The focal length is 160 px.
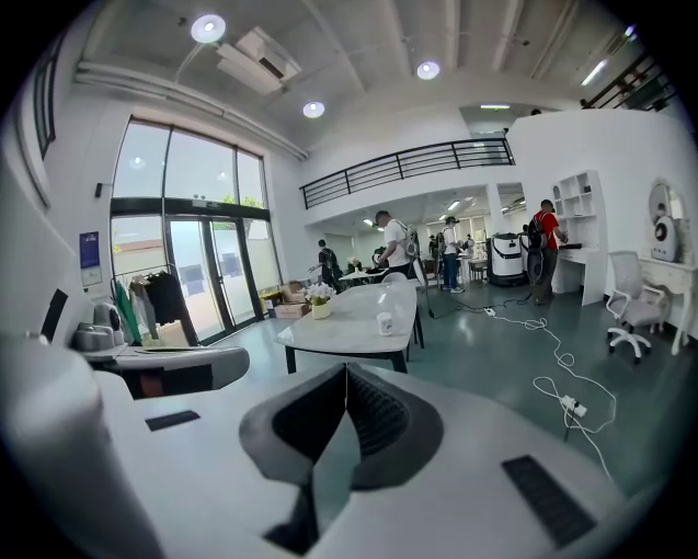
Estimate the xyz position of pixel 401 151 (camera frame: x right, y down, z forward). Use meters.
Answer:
(1.385, -3.383, 3.668)

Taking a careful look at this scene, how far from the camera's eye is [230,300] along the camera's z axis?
2925mm

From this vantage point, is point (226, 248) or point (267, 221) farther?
point (267, 221)

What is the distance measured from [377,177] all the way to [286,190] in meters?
2.599

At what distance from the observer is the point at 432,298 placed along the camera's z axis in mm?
3037

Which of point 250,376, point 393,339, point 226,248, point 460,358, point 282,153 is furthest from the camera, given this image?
point 282,153

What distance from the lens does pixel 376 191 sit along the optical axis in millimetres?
4044

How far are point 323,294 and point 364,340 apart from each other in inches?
15.46

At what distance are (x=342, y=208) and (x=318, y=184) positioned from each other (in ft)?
4.174

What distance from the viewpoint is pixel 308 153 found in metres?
4.653

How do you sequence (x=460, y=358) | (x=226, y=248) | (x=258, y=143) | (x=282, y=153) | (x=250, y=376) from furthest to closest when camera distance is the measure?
(x=282, y=153)
(x=258, y=143)
(x=226, y=248)
(x=250, y=376)
(x=460, y=358)

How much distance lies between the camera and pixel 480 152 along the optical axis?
295.6cm

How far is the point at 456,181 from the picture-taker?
10.734 ft

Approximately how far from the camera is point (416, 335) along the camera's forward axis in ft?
5.820

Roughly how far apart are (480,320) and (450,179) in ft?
11.256

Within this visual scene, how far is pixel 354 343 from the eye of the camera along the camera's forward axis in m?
0.582

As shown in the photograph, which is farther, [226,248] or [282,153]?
[282,153]

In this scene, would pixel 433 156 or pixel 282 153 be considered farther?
pixel 282 153

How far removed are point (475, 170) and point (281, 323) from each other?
18.538 feet

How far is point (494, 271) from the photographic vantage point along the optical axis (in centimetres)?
280.4

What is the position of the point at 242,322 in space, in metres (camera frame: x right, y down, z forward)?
(-2.245, 0.905, 3.085)

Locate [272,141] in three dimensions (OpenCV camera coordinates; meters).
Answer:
(-2.092, -3.789, 3.563)

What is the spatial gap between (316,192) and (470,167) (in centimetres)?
434.8
